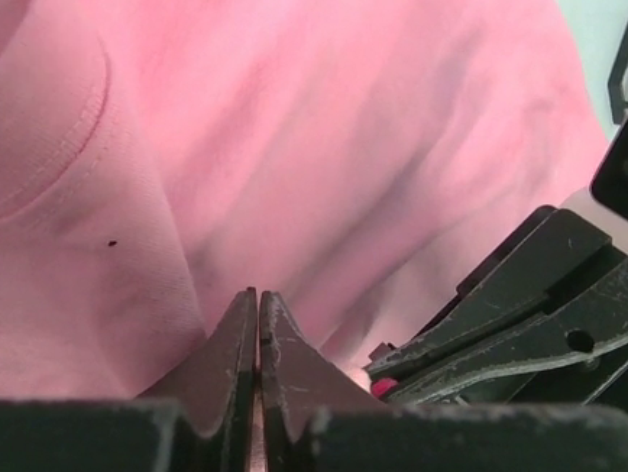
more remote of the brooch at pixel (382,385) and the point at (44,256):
The brooch at pixel (382,385)
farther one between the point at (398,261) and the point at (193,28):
The point at (398,261)
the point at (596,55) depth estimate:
47.9 centimeters
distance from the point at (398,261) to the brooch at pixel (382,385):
11.7 centimeters
